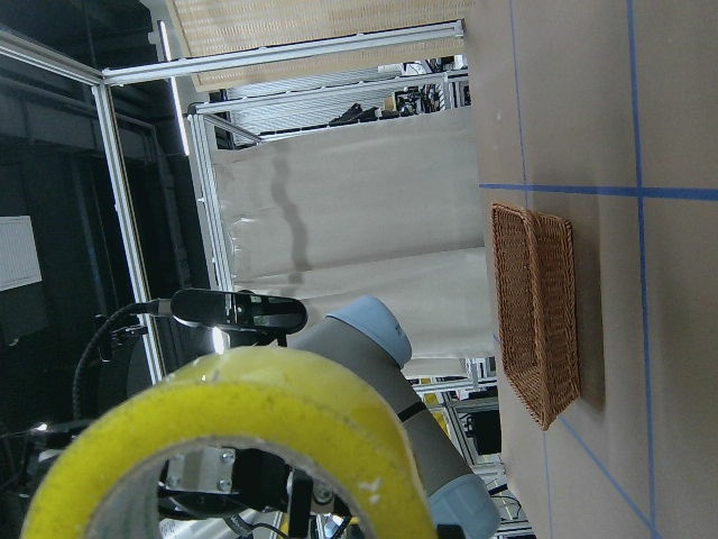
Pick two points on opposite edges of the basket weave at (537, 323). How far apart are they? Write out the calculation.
Actual size ≈ 32.1 cm
Endpoints: (531, 211), (544, 429)
Size in the image = √((544 − 531)² + (429 − 211)²) = 218 px
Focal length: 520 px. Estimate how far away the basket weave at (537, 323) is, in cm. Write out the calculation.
Depth = focal length × actual size / size in the image = 520 × 32.1 / 218 = 76.6 cm
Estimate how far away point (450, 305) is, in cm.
189.0
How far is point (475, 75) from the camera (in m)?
1.208
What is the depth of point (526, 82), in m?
0.856
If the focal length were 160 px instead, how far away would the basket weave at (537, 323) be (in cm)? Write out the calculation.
Depth = focal length × actual size / size in the image = 160 × 32.1 / 218 = 23.6 cm
